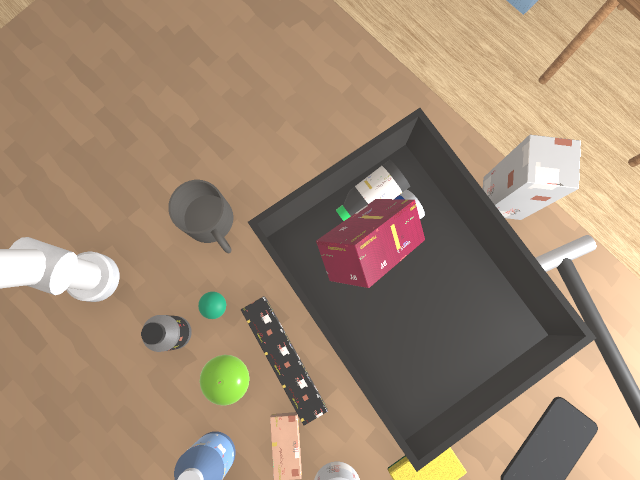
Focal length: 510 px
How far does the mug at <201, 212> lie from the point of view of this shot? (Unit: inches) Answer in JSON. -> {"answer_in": 33.1}
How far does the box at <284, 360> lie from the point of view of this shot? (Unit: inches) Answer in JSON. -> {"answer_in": 30.4}
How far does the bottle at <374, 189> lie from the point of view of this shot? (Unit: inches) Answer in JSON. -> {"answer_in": 30.0}
